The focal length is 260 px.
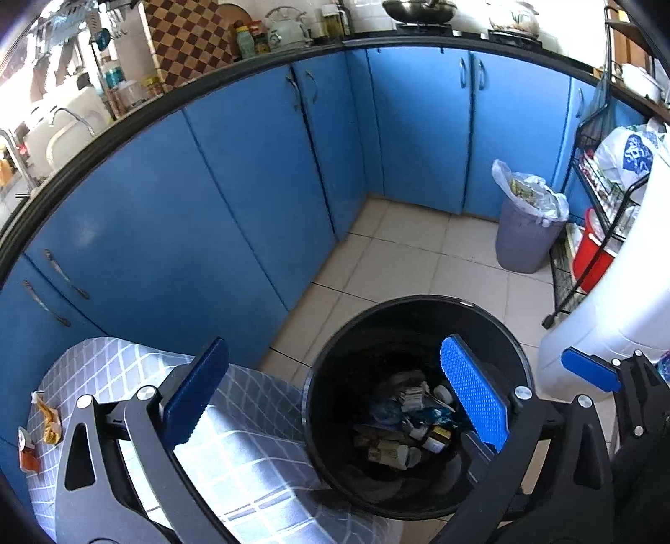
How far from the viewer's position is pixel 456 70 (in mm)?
602

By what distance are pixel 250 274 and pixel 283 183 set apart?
0.263 m

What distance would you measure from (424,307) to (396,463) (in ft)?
0.894

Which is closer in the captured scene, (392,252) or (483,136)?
(483,136)

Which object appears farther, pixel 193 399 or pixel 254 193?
pixel 254 193

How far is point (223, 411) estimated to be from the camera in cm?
15.3

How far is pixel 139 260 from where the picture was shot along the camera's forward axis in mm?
366

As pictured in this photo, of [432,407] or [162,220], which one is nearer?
[432,407]

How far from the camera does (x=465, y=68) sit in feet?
1.901

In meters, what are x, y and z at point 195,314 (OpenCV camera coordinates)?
(-0.310, 0.099, 0.512)

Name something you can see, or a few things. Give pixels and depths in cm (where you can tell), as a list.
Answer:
- small red scrap (27, 454)
- white appliance (620, 310)
- wire rack (604, 221)
- orange wrapper (48, 419)
- grey checked cloth (235, 460): 12.1 cm
- grey lined bin (526, 226): 68.1 cm

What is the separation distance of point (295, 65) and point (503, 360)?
78.8 cm

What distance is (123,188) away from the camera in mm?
305

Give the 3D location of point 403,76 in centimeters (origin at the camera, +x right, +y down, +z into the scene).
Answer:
(24.7, -69.6, 71.8)

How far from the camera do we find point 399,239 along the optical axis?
3.528ft

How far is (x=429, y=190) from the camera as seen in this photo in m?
1.055

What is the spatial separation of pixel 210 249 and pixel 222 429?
0.455 metres

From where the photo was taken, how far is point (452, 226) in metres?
1.068
